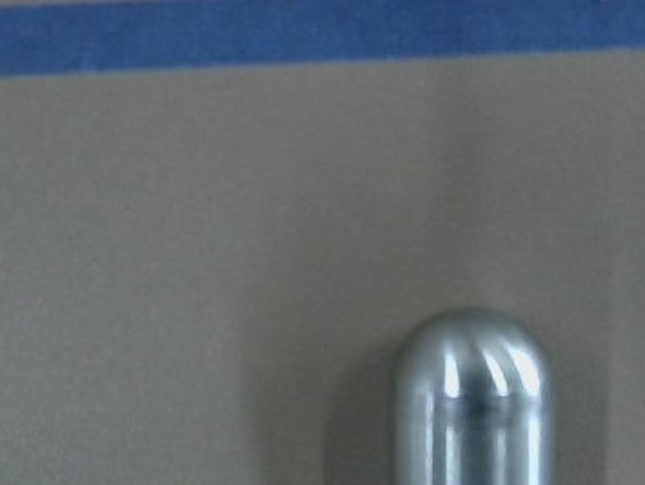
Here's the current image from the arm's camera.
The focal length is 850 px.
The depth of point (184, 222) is 13.3 cm.
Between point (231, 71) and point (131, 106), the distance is 1.6 cm.
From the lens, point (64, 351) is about 13.9 cm away.
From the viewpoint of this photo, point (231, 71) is 12.8 cm away.
